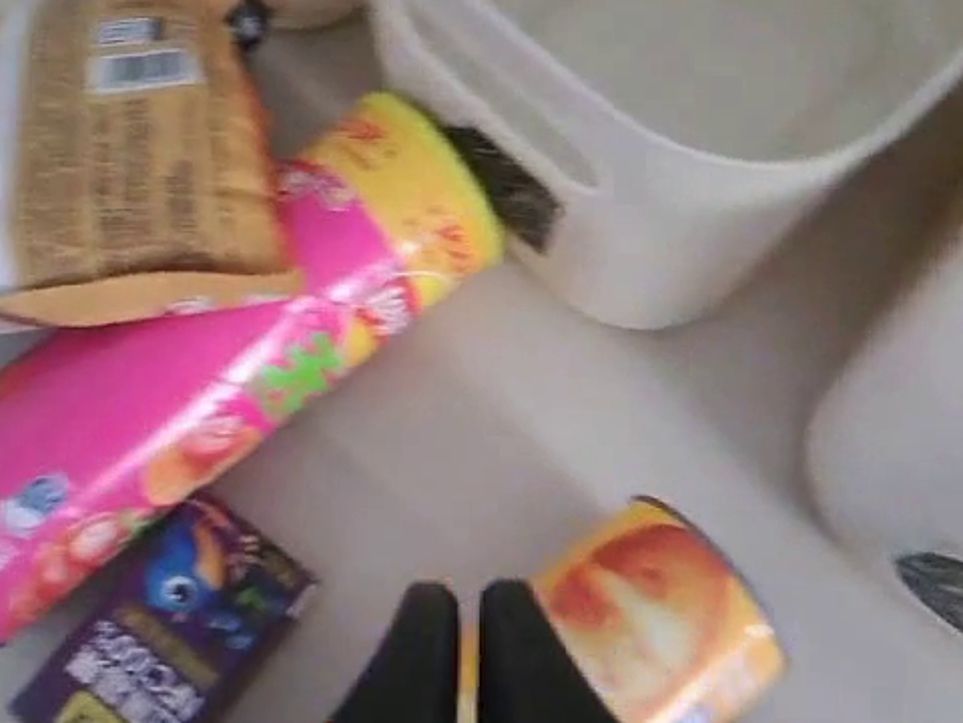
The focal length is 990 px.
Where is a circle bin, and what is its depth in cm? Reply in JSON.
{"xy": [937, 480], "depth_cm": 26.9}
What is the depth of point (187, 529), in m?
0.31
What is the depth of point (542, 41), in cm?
40.8
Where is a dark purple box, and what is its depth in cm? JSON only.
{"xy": [135, 689], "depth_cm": 29.6}
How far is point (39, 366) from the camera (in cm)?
29.4
